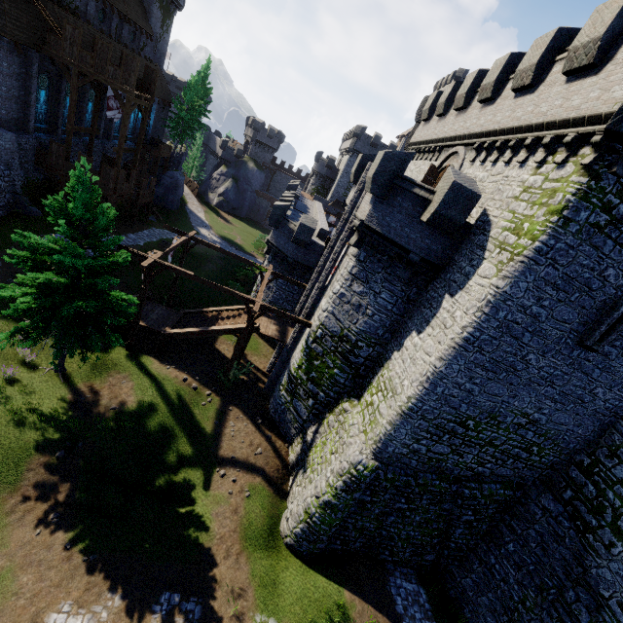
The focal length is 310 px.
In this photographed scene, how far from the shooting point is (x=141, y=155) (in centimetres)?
3997

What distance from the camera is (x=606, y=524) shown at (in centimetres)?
1192

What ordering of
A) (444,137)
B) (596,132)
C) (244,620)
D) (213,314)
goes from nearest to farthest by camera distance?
(596,132), (244,620), (444,137), (213,314)

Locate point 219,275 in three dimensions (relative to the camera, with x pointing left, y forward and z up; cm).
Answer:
(1075, 3641, 415)

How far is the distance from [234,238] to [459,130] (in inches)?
1543

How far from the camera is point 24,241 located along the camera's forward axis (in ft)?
40.8

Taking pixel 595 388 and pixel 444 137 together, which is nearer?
pixel 595 388

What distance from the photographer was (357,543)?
14812 millimetres

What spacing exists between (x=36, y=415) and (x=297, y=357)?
12884 mm

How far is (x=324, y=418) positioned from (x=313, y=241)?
1396 cm

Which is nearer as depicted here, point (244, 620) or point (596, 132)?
point (596, 132)

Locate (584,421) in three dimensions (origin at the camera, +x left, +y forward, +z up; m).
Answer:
(-11.31, 12.90, -4.57)

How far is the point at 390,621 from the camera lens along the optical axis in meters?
13.1

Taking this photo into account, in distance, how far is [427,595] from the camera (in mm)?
14727

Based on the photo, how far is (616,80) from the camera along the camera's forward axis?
874 centimetres

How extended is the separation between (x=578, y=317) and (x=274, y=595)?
15.7m

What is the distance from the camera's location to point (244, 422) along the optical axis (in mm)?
19000

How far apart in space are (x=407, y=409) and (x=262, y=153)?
64.9 meters

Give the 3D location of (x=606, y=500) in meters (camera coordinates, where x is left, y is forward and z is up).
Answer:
(-11.56, 12.19, -7.41)

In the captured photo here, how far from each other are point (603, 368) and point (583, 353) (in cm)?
119

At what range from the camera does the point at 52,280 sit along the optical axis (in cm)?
1227

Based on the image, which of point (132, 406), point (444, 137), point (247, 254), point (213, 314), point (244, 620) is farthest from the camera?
point (247, 254)

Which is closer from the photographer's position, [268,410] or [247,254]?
[268,410]
